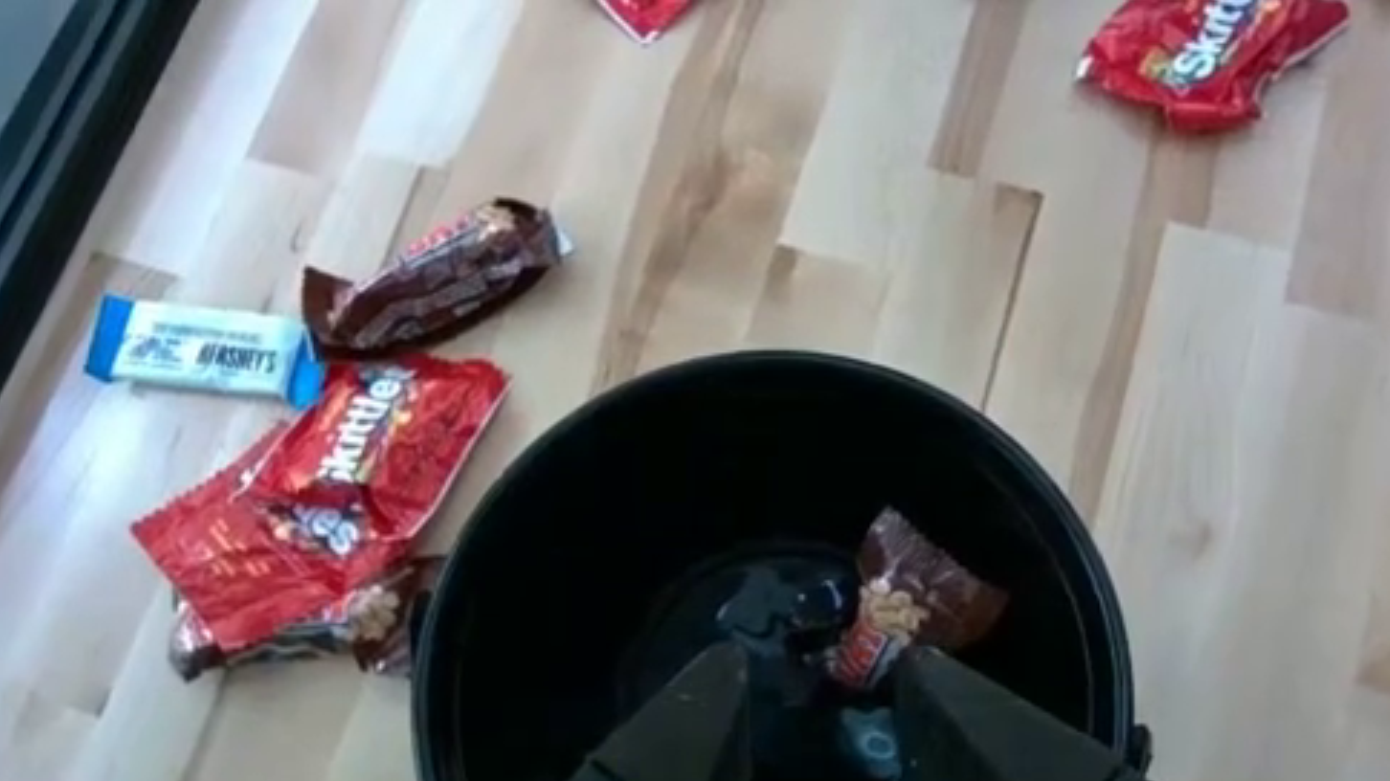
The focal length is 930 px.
camera proximity the dark brown candy at <906, 604> vs the brown bar at <432, 274> ... The dark brown candy.
Euclidean the blue-and-white bar at <202, 351>–the dark brown candy at <906, 604> ... 0.28 meters.
the blue-and-white bar at <202, 351> width estimate ... 0.03 meters.
